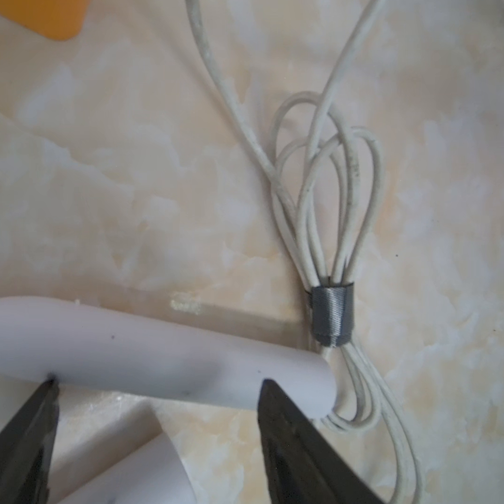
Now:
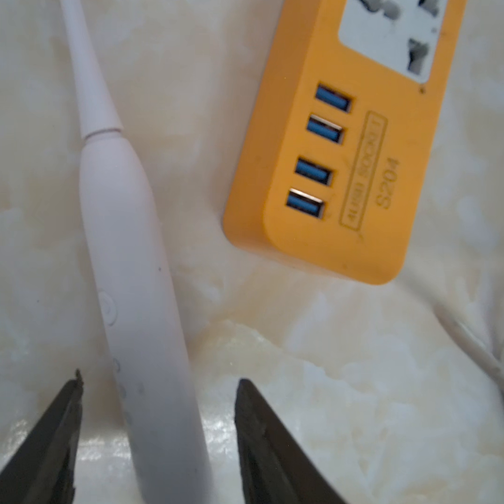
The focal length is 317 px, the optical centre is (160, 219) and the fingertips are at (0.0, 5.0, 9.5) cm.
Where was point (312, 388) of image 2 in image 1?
[54, 171]
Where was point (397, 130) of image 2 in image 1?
out of view
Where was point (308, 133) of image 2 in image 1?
out of view
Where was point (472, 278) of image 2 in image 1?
[242, 79]
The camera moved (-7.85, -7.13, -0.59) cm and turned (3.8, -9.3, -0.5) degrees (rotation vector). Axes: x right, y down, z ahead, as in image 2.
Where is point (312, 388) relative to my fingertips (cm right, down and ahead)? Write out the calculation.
Same point in image 1: (54, 171)
Lens distortion: small
With the camera's turn undone = (54, 171) rotated by (-3.8, 9.3, 0.5) degrees = (110, 193)
Disparity in x = 110 − 312 = -202 px
Pixels from centre = 110 − 160 = -50 px
Depth = (focal length × move right − pixels from centre × move ahead) ÷ disparity = (317 × (-7.85) − (-50) × (-0.59)) ÷ (-202) = (-2488.45 − 29.5) ÷ (-202) = -2517.95 ÷ (-202) = 12.5 cm
Right of the camera ≈ 6.0 cm
Down from the camera ≈ 6.2 cm
From the fingertips = (right, down, depth) − fingertips = (6.0, 6.2, 12.5) − (0.0, 5.0, 9.5) = (6.0, 1.2, 3.0) cm
Between the fingers? no
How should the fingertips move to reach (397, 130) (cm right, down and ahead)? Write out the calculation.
Same point in image 1: out of view, so can't triangulate
Depth ≈ 9.4 cm
Right of the camera = (x − centre x) × depth ÷ focal length = (397 − 160) × 9.4 ÷ 317 = 7.0 cm
Down from the camera = (y − centre y) × depth ÷ focal length = (130 − 219) × 9.4 ÷ 317 = -2.6 cm
From the fingertips = (right, down, depth) − fingertips = (7.0, -2.6, 9.4) − (0.0, 5.0, 9.5) = (7.0, -7.6, -0.1) cm
Between the fingers? no
